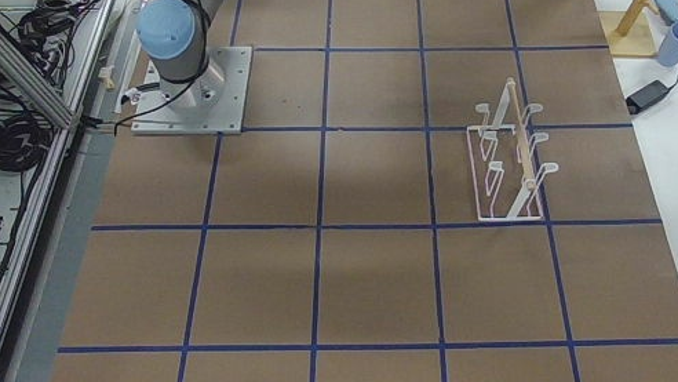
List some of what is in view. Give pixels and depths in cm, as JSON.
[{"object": "white wire cup rack", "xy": [503, 152], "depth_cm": 114.7}, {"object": "black power adapter", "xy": [641, 99], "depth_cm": 128.3}, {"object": "wooden mug tree stand", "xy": [631, 33], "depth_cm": 140.0}, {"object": "black coiled cable", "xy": [14, 144], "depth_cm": 199.0}]
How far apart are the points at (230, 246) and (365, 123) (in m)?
0.408
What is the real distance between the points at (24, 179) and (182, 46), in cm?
124.2
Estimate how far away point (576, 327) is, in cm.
95.5
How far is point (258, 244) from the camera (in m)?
1.044
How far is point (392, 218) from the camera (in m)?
1.070
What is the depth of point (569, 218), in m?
1.062
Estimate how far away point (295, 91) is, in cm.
123.0
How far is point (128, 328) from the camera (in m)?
0.961
